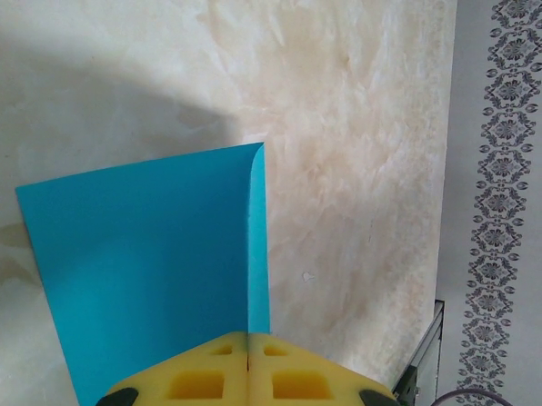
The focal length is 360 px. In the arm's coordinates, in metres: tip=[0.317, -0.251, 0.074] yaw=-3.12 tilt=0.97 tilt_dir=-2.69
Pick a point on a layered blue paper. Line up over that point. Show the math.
Layered blue paper: pixel (151, 249)
Spot straight below the gripper: (174, 325)
Error right in the picture ≈ -0.003 m
Error up in the picture ≈ 0.024 m
Picture right, in the arm's axes = (cos(yaw), sin(yaw)) = (cos(-3.12), sin(-3.12)) = (-1.000, -0.022)
Picture up, in the arm's axes = (-sin(yaw), cos(yaw)) = (0.022, -1.000)
Move = error right * picture right + error up * picture up = -0.003 * (-1.000, -0.022) + 0.024 * (0.022, -1.000) = (0.004, -0.024) m
Target = tip + move = (0.317, -0.251) + (0.004, -0.024) = (0.321, -0.275) m
Distance to move = sqrt(0.004^2 + (-0.024)^2) = 0.024 m
Lined up before moving (within 0.02 m)? 0.024 >= 0.02, so no
